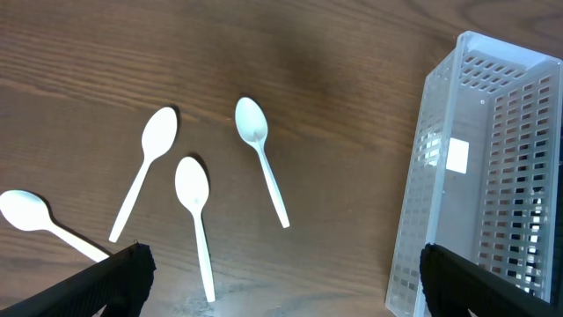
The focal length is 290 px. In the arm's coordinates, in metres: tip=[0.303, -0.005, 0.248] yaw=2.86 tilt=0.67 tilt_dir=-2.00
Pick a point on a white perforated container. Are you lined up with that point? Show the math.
White perforated container: pixel (479, 202)
Where the gripper would land if lowered vertically: (257, 231)
Gap right in the image ≈ 0.297 m
Gap up in the image ≈ 0.039 m
Image right, in the arm's axes = (cos(yaw), sin(yaw)) = (cos(2.86), sin(2.86)) = (-0.961, 0.278)
Image up, in the arm's axes = (-sin(yaw), cos(yaw)) = (-0.278, -0.961)
Move = gap right · image right + gap up · image up = 0.297 · (-0.961, 0.278) + 0.039 · (-0.278, -0.961) = (-0.296, 0.045) m
Target = tip + move = (0.303, -0.005) + (-0.296, 0.045) = (0.007, 0.040) m
Distance to move = √((-0.296)² + 0.045²) = 0.299 m
Lined up (within 0.02 m)? 0.299 ≥ 0.02, so no
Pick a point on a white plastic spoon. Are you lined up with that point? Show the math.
White plastic spoon: pixel (249, 114)
Where the gripper would land if lowered vertically: (257, 231)
Gap right in the image ≈ -0.014 m
Gap up in the image ≈ 0.144 m
Image right, in the arm's axes = (cos(yaw), sin(yaw)) = (cos(2.86), sin(2.86)) = (-0.961, 0.278)
Image up, in the arm's axes = (-sin(yaw), cos(yaw)) = (-0.278, -0.961)
Move = gap right · image right + gap up · image up = -0.014 · (-0.961, 0.278) + 0.144 · (-0.278, -0.961) = (-0.027, -0.142) m
Target = tip + move = (0.303, -0.005) + (-0.027, -0.142) = (0.276, -0.147) m
Distance to move = √((-0.027)² + (-0.142)²) = 0.145 m
Lined up (within 0.02 m)? 0.145 ≥ 0.02, so no
